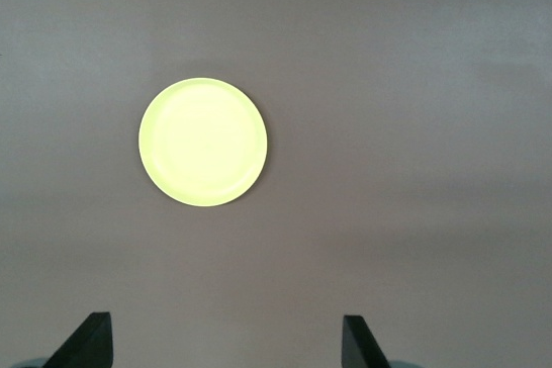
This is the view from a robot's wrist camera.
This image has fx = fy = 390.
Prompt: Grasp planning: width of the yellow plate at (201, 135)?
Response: approximately 185 mm

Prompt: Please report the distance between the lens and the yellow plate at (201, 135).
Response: approximately 575 mm

